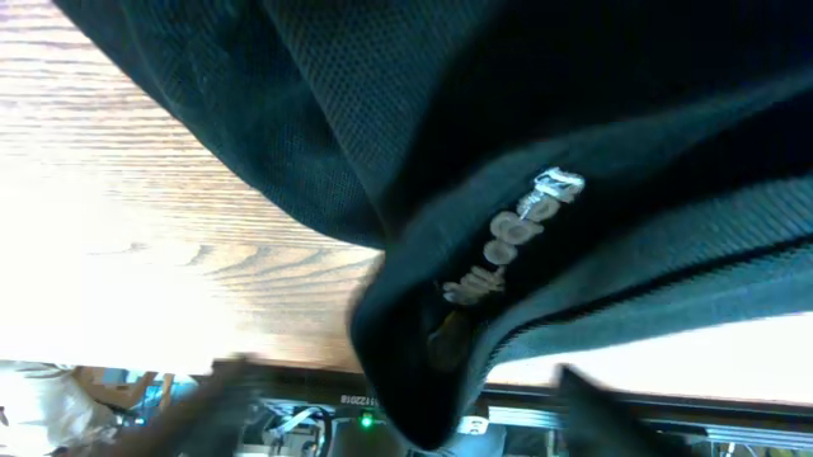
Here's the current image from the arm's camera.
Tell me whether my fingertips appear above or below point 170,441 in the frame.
Above.
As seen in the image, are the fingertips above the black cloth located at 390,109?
Nope.
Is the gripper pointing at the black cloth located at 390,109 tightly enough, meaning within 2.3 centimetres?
Nope.
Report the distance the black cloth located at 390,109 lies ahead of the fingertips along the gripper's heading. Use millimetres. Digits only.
16
